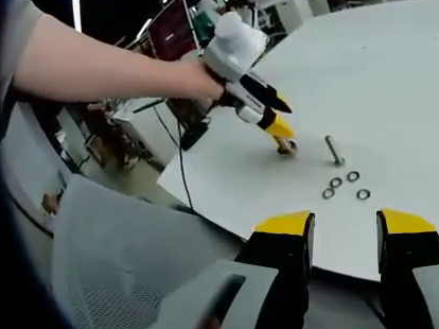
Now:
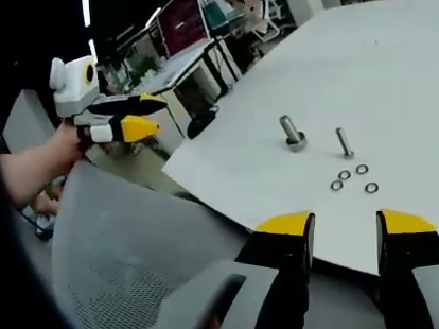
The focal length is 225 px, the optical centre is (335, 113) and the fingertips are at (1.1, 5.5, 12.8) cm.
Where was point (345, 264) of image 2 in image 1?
[342, 272]
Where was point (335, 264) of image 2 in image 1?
[333, 272]
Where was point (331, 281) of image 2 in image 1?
[329, 289]
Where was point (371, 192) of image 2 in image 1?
[363, 198]
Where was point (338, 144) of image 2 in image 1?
[328, 152]
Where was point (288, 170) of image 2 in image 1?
[280, 179]
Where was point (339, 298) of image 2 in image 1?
[338, 304]
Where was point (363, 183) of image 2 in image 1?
[354, 189]
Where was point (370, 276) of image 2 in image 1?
[369, 282]
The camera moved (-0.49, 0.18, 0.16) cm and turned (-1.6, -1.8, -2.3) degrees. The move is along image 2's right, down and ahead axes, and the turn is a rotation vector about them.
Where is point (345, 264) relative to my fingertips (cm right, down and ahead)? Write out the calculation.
Match in image 1: (342, 272)
Lens distortion: too large to triangulate
Estimated depth ~ 22.1 cm
Right of the camera ~ 1.1 cm
Down from the camera ~ 17.7 cm
Offset = (right, down, depth) - fingertips = (1.1, 17.7, 22.1) - (1.1, 5.5, 12.8) = (0.0, 12.2, 9.3) cm
Is that point where the fingertips would close? no
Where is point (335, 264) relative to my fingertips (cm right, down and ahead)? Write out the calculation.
Match in image 1: (333, 272)
Lens distortion: too large to triangulate
Estimated depth ~ 22.5 cm
Right of the camera ~ 0.0 cm
Down from the camera ~ 18.0 cm
Offset = (right, down, depth) - fingertips = (0.0, 18.0, 22.5) - (1.1, 5.5, 12.8) = (-1.1, 12.5, 9.7) cm
Is that point where the fingertips would close? no
